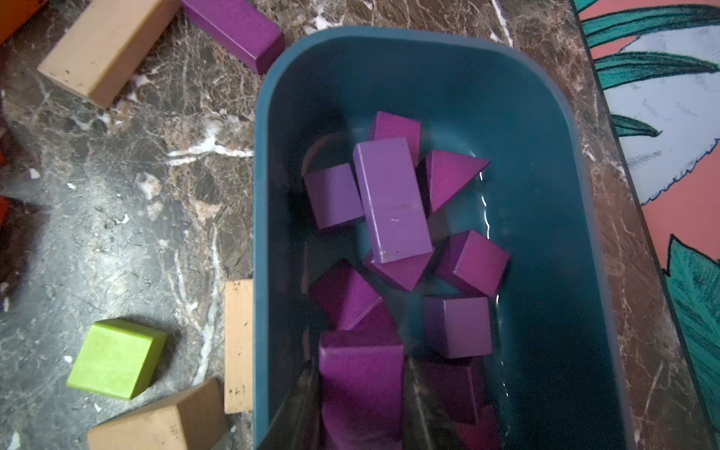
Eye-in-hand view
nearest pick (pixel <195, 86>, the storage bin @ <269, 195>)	the storage bin @ <269, 195>
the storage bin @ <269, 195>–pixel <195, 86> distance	12.4cm
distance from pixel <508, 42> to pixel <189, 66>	25.8cm
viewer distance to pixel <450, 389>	14.6cm
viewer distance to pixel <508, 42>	22.3cm
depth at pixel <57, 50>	14.3cm
